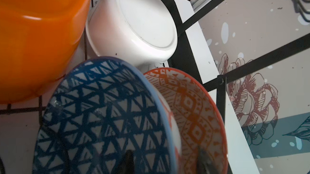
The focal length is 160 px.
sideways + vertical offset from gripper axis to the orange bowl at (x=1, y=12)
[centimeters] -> Adjust 6.8 cm left and 7.6 cm up.
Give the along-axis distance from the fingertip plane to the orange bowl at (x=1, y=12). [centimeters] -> About 0.9 cm along the axis.
